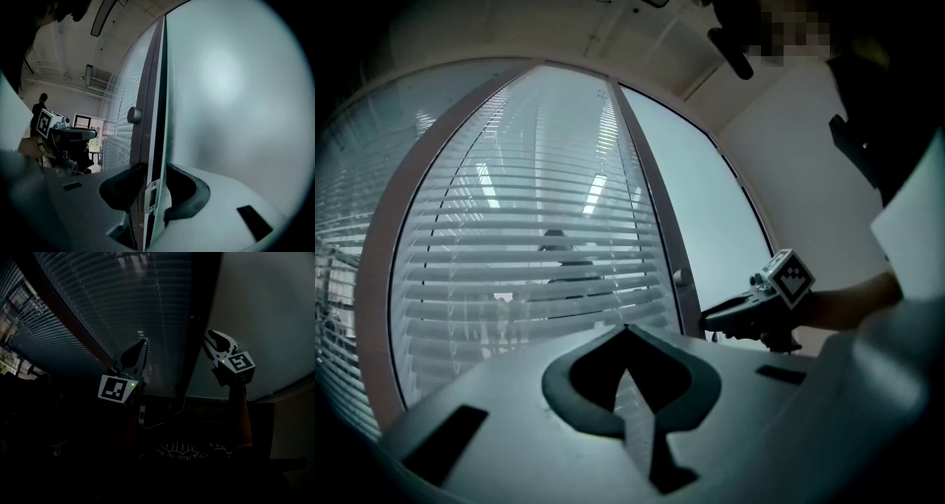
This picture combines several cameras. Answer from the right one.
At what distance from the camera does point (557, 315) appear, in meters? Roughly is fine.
approx. 0.16 m
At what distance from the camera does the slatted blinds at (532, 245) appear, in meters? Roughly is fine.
approx. 0.18 m
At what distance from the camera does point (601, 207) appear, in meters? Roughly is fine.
approx. 0.24 m
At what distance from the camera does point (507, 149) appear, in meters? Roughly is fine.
approx. 0.19 m
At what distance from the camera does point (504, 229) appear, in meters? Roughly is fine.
approx. 0.16 m
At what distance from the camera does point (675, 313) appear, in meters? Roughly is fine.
approx. 0.22 m
